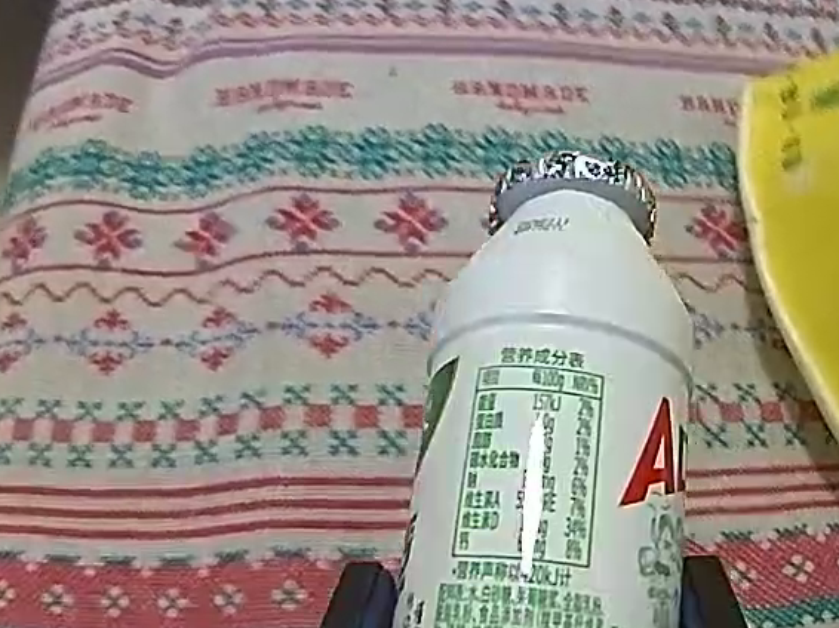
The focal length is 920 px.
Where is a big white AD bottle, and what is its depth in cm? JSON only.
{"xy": [537, 585], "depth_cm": 9.4}
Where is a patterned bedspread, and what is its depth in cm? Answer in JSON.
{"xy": [300, 245], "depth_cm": 22.9}
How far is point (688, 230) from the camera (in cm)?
25.1
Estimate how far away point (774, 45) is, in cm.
29.8
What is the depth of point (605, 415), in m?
0.104
